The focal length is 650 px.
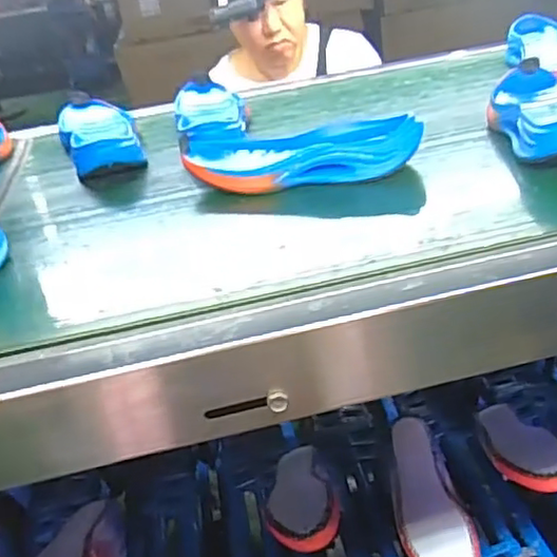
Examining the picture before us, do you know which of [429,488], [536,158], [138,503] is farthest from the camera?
[138,503]

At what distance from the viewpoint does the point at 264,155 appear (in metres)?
0.749

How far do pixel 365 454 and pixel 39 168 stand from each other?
57.4 centimetres

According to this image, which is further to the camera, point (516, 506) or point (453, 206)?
point (516, 506)

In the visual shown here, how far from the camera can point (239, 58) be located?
1525 millimetres

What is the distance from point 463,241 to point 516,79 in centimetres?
35.2

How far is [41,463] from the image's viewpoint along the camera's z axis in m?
0.688

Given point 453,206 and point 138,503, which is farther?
point 138,503

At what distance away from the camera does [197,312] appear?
0.501 metres

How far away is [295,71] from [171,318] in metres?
1.045

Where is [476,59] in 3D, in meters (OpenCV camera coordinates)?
(0.305, -0.323, 1.044)

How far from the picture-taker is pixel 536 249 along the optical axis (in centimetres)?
48.9

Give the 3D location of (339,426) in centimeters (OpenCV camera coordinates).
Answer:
(9.0, 22.1, 93.7)

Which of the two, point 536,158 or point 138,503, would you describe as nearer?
point 536,158

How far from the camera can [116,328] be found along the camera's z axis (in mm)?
498

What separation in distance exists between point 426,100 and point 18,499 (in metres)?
0.779

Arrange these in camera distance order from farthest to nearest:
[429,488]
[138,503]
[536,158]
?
[138,503] > [429,488] > [536,158]

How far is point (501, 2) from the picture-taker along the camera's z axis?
6.258 ft

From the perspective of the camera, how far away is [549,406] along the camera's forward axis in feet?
2.983

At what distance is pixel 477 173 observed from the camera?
26.76 inches

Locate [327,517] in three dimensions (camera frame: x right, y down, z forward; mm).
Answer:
(52, 259, 666)

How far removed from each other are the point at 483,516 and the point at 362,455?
203 millimetres

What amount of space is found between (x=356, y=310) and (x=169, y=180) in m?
0.400
